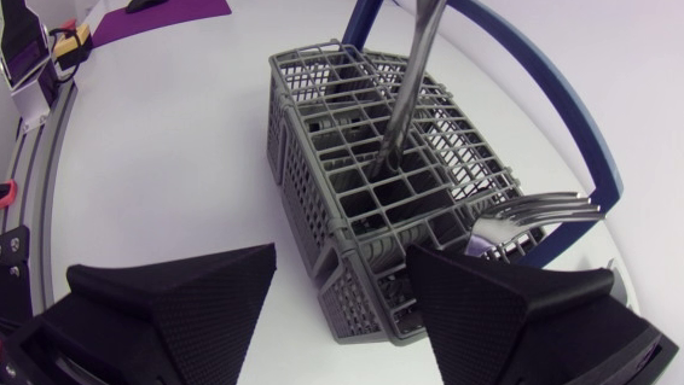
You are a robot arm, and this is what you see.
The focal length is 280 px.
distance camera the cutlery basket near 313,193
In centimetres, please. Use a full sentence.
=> The camera is separated from the cutlery basket near 313,193 by 16.5 centimetres.
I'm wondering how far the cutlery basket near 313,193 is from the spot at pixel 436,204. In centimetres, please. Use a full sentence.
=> The distance of the spot at pixel 436,204 from the cutlery basket near 313,193 is about 7.8 centimetres.
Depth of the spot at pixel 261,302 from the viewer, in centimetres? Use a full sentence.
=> From the viewpoint of this photo, the spot at pixel 261,302 is 10.0 centimetres away.
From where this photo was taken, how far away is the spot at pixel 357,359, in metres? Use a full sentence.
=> The spot at pixel 357,359 appears at a camera distance of 0.200 metres.
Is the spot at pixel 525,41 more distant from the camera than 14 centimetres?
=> no
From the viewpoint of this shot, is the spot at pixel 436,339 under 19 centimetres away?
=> yes
